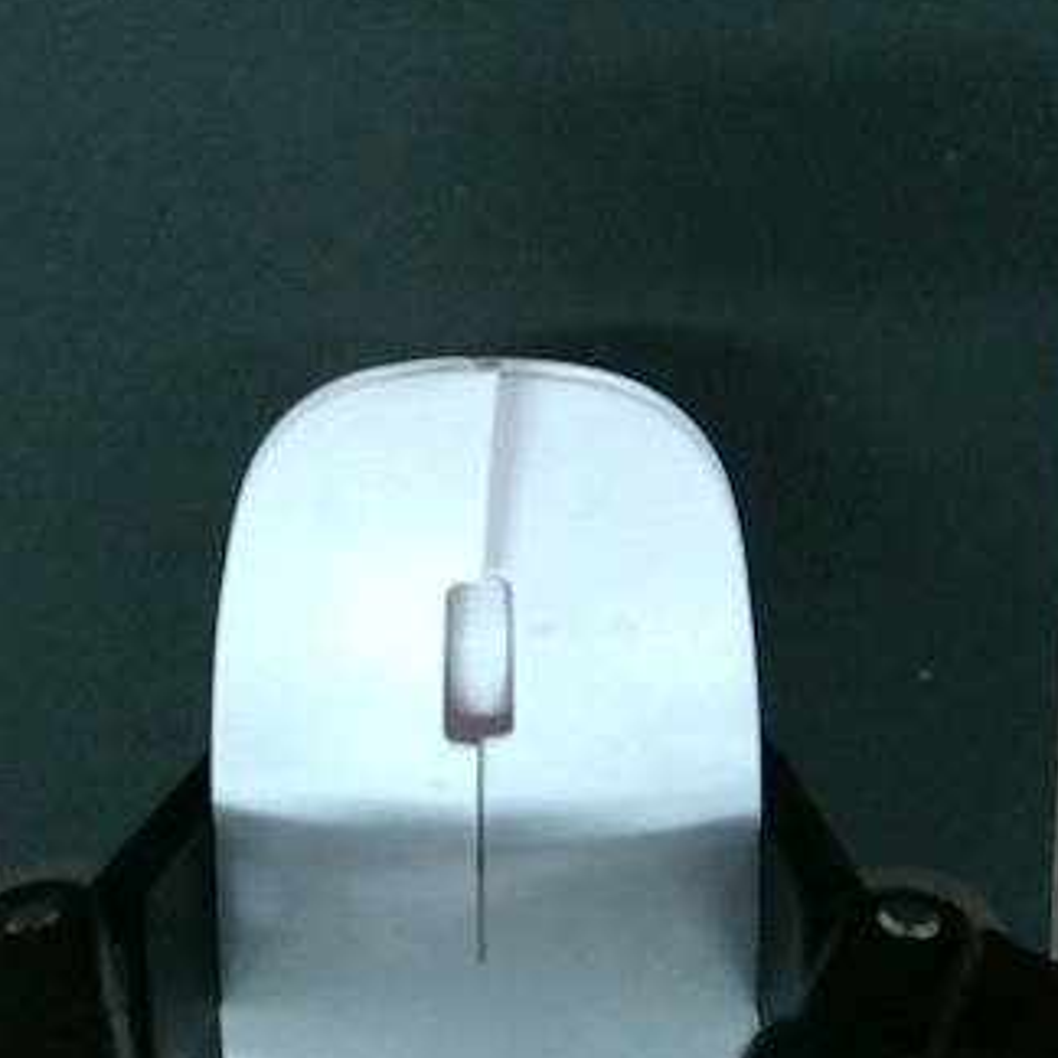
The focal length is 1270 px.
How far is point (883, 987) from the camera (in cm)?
10.4
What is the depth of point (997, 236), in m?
0.170
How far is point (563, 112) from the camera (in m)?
0.169
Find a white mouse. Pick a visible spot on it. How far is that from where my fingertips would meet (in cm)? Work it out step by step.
Where the fingertips would meet: at (499, 835), depth ≈ 16.4 cm
White mouse: at (484, 667), depth ≈ 12.3 cm
Ahead = object depth - fingertip depth = 12.3 - 16.4 = -4.1 cm
Right of the fingertips ≈ 0.1 cm
Down from the fingertips ≈ -3.2 cm
Total distance = √(ahead² + right² + down²) = √((-4.1)² + 0.1² + (-3.2)²) = 5.2 cm
